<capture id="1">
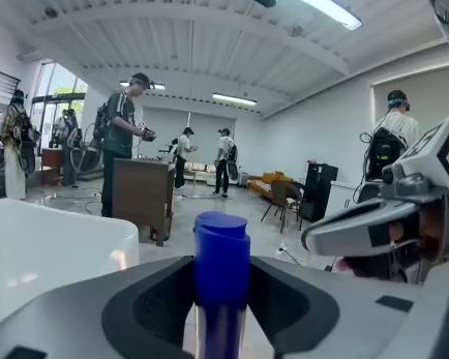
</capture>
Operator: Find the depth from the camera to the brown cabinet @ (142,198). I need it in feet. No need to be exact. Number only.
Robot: 4
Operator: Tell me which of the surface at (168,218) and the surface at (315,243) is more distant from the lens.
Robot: surface at (168,218)
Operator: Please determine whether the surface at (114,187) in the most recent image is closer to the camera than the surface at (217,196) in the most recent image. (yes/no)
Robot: Yes
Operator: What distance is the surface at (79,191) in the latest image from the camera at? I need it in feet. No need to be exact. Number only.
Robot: 8
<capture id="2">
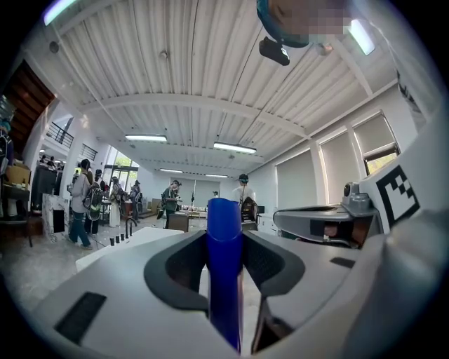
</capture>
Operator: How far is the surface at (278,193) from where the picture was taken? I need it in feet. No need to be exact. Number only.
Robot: 12
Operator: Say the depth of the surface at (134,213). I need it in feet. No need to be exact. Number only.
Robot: 12
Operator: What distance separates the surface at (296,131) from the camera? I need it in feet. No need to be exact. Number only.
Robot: 7
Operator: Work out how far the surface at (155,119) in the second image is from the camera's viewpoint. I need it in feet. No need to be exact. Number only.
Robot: 7
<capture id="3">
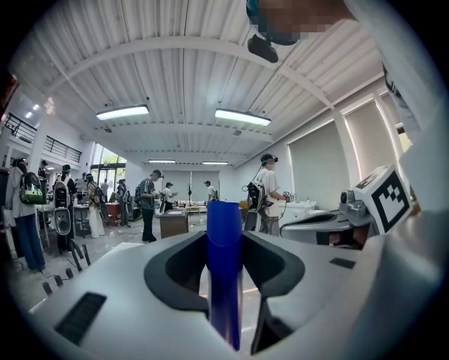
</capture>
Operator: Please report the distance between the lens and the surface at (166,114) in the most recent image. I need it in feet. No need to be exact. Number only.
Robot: 7
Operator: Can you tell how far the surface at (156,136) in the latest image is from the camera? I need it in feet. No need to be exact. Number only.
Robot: 10
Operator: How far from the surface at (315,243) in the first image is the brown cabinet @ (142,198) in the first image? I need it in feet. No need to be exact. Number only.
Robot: 4
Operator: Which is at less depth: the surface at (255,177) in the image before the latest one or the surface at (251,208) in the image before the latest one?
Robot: surface at (251,208) in the image before the latest one
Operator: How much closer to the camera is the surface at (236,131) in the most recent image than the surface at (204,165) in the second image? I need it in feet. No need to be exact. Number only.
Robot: 9
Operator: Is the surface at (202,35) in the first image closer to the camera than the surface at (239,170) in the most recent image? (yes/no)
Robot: Yes
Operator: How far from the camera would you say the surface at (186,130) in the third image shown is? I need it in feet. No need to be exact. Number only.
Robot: 8
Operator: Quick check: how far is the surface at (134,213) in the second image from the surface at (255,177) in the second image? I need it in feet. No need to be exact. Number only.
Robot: 19
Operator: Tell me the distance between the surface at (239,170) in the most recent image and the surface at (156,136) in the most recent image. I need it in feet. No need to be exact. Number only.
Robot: 13
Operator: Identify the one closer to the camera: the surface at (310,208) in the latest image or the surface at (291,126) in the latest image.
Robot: surface at (310,208) in the latest image
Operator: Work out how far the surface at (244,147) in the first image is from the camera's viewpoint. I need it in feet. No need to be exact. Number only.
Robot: 17
